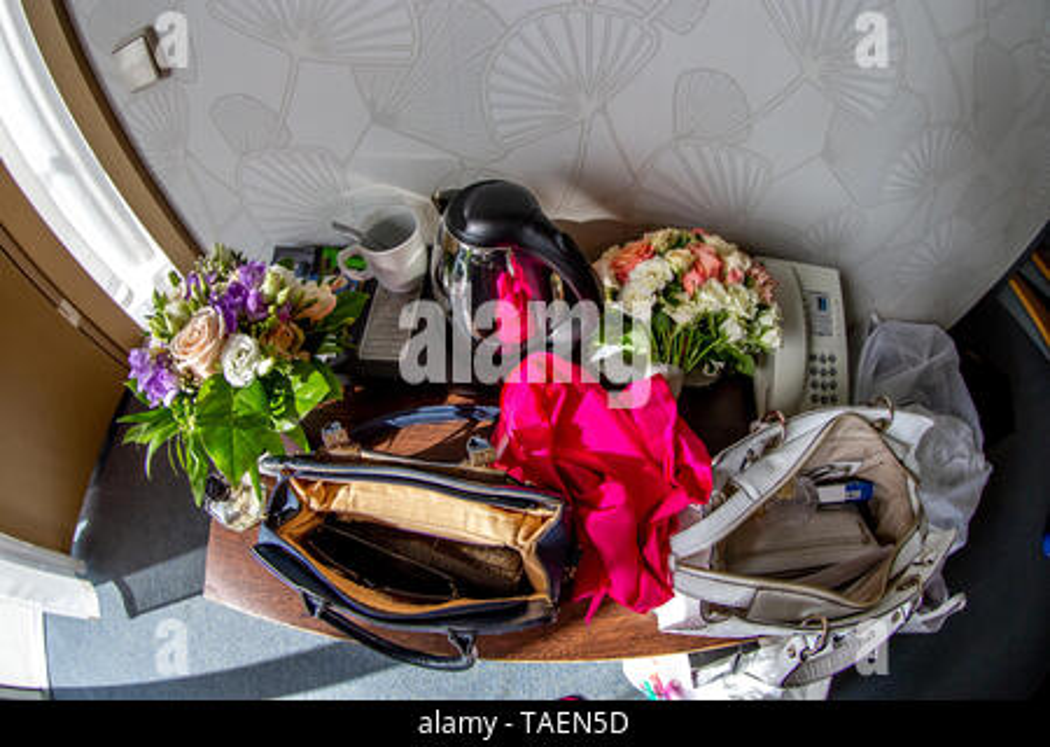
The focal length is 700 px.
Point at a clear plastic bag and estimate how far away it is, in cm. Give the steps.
Location: (936, 398)
Edges: (892, 323), (964, 542)
Span in the image = sqrt((964 - 892)^2 + (542 - 323)^2) = 231 px
Physical span ≈ 31.3 cm
Distance from the camera = focal length * physical span / span in the image = 700 * 31.3 / 231 = 94.8 cm
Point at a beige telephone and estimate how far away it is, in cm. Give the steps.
Location: (806, 341)
Edges: (799, 412), (810, 264)
Span in the image = sqrt((810 - 799)^2 + (412 - 264)^2) = 148 px
Physical span ≈ 18.2 cm
Distance from the camera = focal length * physical span / span in the image = 700 * 18.2 / 148 = 86.1 cm
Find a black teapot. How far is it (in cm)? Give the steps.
Location: (502, 260)
Edges: (435, 204), (598, 302)
Span in the image = sqrt((598 - 435)^2 + (302 - 204)^2) = 190 px
Physical span ≈ 17.8 cm
Distance from the camera = focal length * physical span / span in the image = 700 * 17.8 / 190 = 65.6 cm
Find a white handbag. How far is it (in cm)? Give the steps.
Location: (817, 554)
Edges: (705, 636), (932, 423)
Span in the image = sqrt((932 - 705)^2 + (636 - 423)^2) = 311 px
Physical span ≈ 34.5 cm
Distance from the camera = focal length * physical span / span in the image = 700 * 34.5 / 311 = 77.7 cm
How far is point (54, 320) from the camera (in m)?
1.110
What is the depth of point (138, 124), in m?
0.802
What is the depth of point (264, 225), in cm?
92.3
